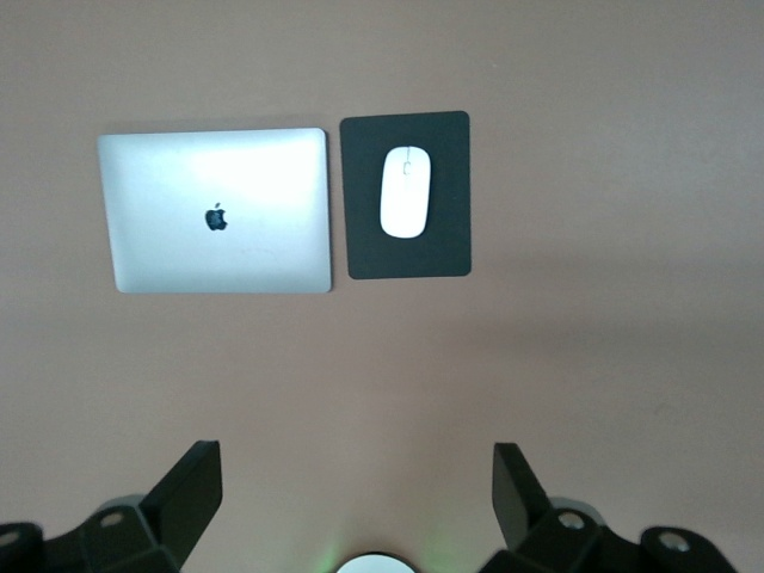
In a Ken Burns effect going from the mouse to the laptop, does the view drift right or left?
left

If the laptop tows the mouse behind it, which way is the pair heading in the image, right or left?
left

If you wanted to hide one of these under the other, which would go on top, the mouse or the laptop?
the laptop

